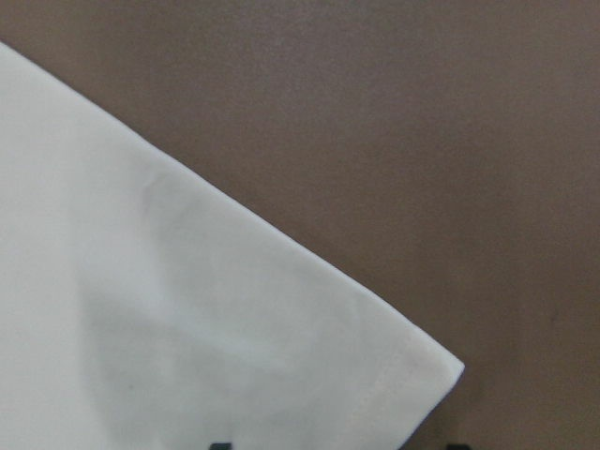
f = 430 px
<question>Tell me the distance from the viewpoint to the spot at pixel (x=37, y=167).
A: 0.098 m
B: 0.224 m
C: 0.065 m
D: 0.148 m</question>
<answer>D</answer>
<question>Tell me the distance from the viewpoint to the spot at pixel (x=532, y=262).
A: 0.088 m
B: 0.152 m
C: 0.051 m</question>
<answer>B</answer>
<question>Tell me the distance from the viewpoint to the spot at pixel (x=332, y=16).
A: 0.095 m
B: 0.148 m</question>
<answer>B</answer>
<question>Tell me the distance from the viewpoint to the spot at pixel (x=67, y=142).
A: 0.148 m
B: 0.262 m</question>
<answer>A</answer>
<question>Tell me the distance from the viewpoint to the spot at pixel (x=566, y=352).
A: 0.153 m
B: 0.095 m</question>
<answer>A</answer>
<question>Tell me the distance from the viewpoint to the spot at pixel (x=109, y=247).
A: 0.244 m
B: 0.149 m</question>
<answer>B</answer>
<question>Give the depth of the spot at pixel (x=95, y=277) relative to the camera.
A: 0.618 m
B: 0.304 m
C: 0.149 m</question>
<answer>C</answer>
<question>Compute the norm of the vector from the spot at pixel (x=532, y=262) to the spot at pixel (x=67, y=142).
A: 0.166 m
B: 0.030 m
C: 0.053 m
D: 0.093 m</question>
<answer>A</answer>
